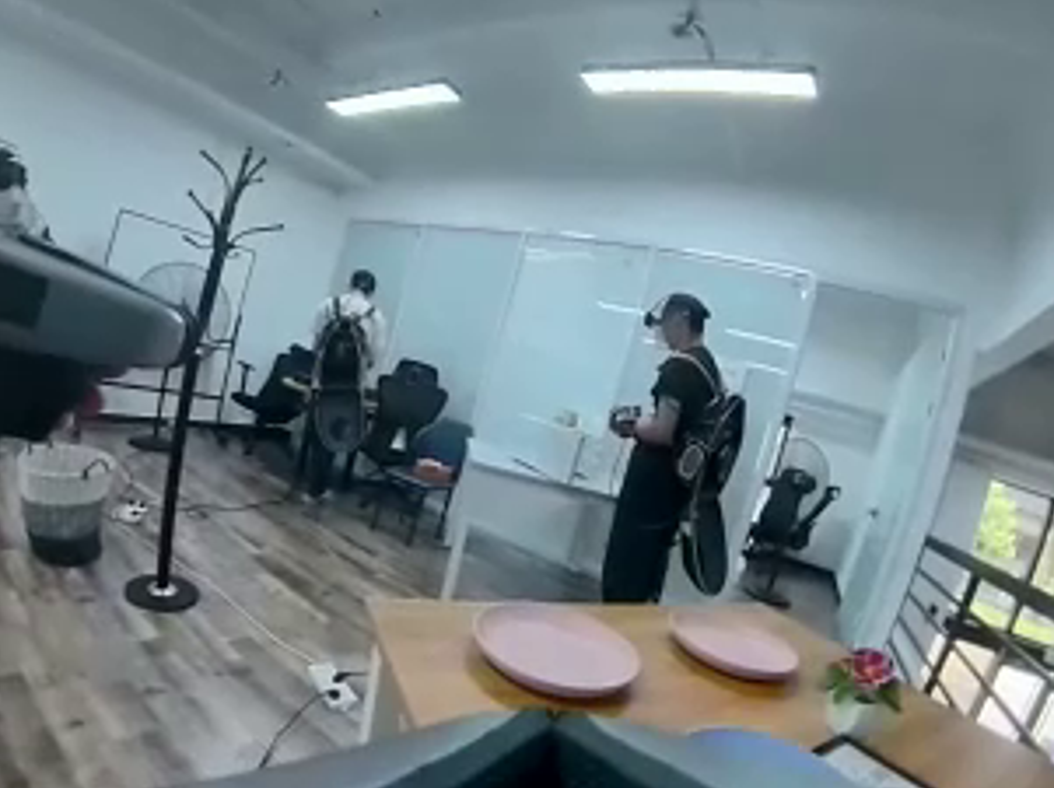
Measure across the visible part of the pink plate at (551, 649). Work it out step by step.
Real size ≈ 24.5 cm
Opposite edges: (474, 624), (634, 677)
Size in the image = √((634 - 474)² + (677 - 624)²) = 169 px
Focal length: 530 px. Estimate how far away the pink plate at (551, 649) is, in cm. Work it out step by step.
Distance from the camera = focal length × real size / size in the image = 530 × 24.5 / 169 = 76.8 cm
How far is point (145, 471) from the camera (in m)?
3.004
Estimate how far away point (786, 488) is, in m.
4.600
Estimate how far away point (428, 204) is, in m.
4.396
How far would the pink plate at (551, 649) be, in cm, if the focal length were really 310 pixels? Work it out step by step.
Distance from the camera = focal length × real size / size in the image = 310 × 24.5 / 169 = 44.9 cm
